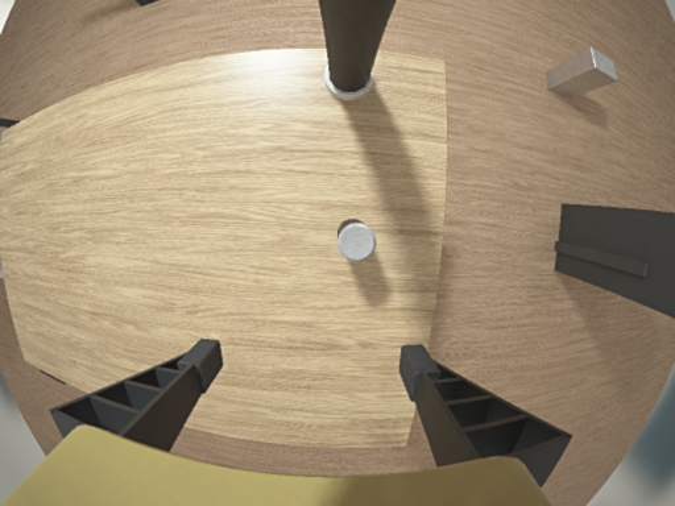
[INFO] the can at pixel (355, 240) observed depth: 38.4 centimeters
[INFO] Euclidean the can at pixel (355, 240)–point (194, 264): 34.5 centimeters
[INFO] nearer of point (140, 343) and point (653, 229): Point (140, 343)
[INFO] 3D distance between point (141, 16) and point (653, 229): 302.5 centimeters
[INFO] point (194, 264) z distance from camera: 52.7 centimeters
[INFO] camera-to-point (141, 16) distance: 110.2 centimeters
[INFO] more distant: point (657, 239) or point (292, 247): Point (657, 239)
